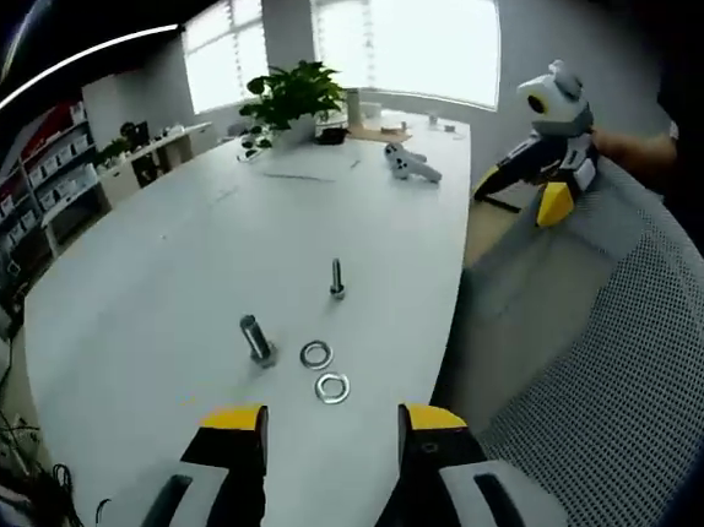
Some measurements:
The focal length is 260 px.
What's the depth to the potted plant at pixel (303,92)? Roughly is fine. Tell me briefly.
Around 73cm.
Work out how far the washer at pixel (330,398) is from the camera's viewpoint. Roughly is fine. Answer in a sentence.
I'd estimate 25cm.
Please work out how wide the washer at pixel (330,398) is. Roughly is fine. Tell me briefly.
About 3cm across.
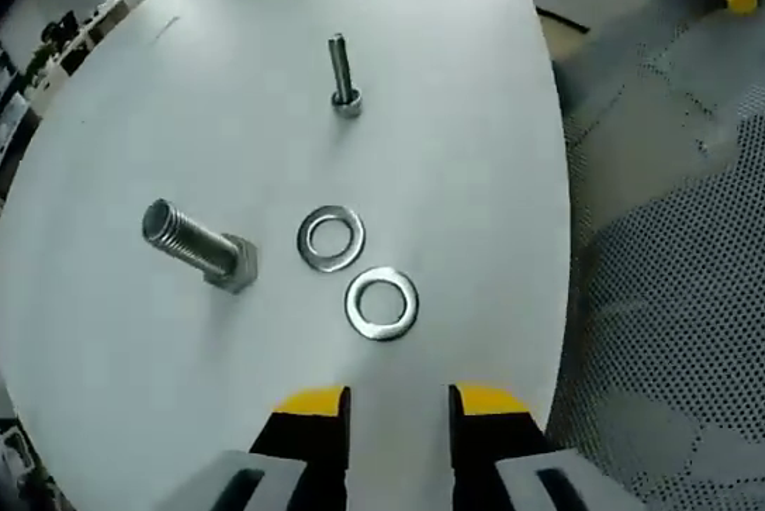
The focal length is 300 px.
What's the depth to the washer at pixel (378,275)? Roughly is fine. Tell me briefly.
Around 15cm.
